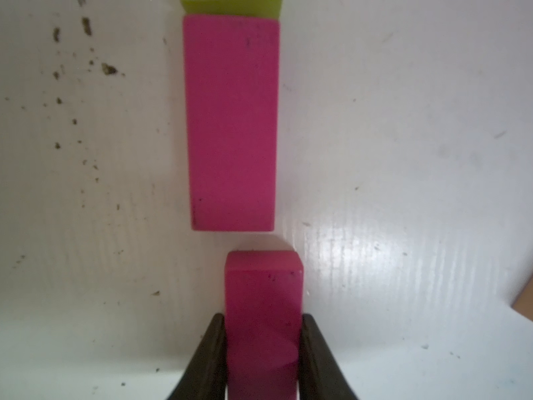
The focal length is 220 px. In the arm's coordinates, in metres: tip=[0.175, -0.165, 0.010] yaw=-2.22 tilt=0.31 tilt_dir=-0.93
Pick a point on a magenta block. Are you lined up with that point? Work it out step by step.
Magenta block: at (263, 287)
Spot straight below the gripper: (264, 325)
Error right in the image ≈ -0.002 m
Error up in the image ≈ 0.024 m
Image right, in the arm's axes = (cos(yaw), sin(yaw)) = (cos(-2.22), sin(-2.22)) = (-0.605, -0.797)
Image up, in the arm's axes = (-sin(yaw), cos(yaw)) = (0.797, -0.605)
Move = error right · image right + error up · image up = -0.002 · (-0.605, -0.797) + 0.024 · (0.797, -0.605) = (0.020, -0.013) m
Goal = tip + move = (0.175, -0.165) + (0.020, -0.013) = (0.195, -0.178) m
Distance to move = √(0.020² + (-0.013)²) = 0.024 m
Lined up (within 0.02 m)? 0.024 ≥ 0.02, so no
